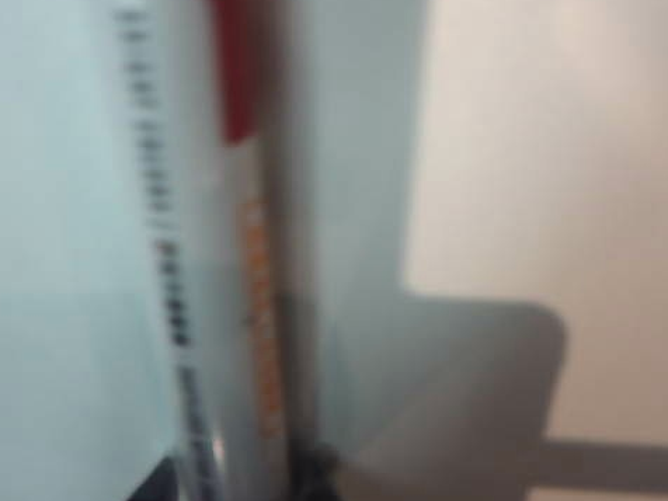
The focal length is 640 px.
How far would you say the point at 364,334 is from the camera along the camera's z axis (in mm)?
85

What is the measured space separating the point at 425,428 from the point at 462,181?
4.0 cm

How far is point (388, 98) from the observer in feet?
0.22

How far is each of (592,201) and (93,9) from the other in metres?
0.06

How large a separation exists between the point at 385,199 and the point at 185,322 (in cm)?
2.8

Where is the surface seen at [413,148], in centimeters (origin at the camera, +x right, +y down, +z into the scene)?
(0.9, -1.1, 7.0)

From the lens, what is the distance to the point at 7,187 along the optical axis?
0.245 ft

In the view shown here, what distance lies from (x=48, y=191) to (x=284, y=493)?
52 millimetres

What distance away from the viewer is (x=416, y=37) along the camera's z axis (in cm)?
6.5

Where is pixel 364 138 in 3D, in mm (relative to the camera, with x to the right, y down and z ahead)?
(3, -12, 70)

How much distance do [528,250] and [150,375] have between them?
0.171ft

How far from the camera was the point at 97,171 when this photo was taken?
72 mm

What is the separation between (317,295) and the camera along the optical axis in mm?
81

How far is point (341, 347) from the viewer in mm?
86

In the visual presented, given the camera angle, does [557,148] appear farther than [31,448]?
No

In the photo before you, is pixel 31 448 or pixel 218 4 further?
pixel 31 448

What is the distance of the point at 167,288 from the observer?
7.4 centimetres

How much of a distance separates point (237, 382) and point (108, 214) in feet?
0.09

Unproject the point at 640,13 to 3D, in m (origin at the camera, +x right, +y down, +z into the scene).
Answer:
(0.029, -0.023, 0.062)

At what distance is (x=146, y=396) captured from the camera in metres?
0.09
